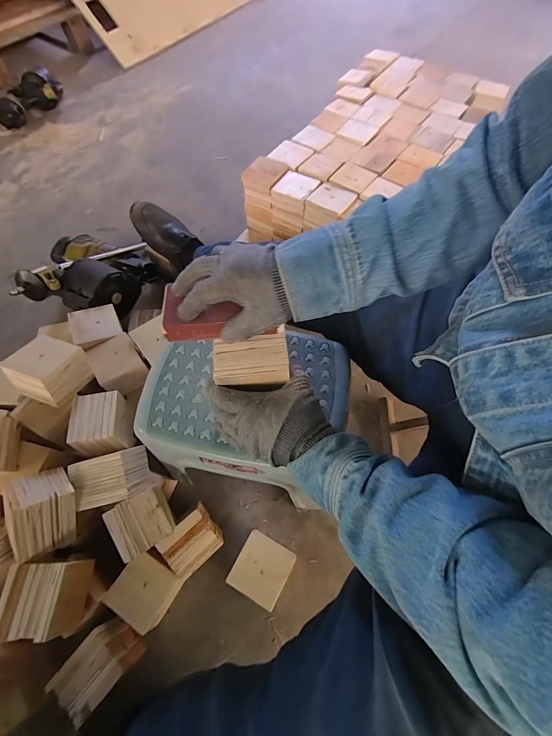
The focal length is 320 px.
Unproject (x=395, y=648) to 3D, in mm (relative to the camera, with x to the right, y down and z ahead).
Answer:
(90, 211, 239)

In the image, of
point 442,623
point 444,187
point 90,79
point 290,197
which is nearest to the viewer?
point 442,623

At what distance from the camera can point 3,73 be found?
61.51 inches

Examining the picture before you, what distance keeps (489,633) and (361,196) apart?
2.700 feet

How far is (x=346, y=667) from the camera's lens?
23.7cm

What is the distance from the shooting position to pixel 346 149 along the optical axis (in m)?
0.856

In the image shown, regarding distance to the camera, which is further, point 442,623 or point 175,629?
point 175,629

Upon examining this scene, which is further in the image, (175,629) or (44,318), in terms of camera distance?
(44,318)

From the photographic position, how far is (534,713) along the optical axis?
16.2 centimetres

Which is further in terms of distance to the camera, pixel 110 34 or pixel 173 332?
pixel 110 34

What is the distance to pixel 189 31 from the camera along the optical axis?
1782 mm

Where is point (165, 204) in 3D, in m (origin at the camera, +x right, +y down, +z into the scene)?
(-0.391, -0.580, 1.137)

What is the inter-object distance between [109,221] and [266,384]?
1.029 m

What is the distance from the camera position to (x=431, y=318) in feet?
1.332

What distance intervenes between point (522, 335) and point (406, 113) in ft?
3.449

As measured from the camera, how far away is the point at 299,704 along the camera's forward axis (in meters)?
0.236

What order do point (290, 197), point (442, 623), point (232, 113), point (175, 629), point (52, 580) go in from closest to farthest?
point (442, 623) → point (52, 580) → point (175, 629) → point (290, 197) → point (232, 113)

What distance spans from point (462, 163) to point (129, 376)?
0.652 metres

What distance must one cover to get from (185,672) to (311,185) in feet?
3.498

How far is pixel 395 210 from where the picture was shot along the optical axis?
31.1 centimetres

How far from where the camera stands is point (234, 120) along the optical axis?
1.417 meters

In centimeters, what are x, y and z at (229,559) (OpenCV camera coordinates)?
(-9.5, 39.5, 65.8)

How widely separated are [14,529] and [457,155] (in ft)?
2.417
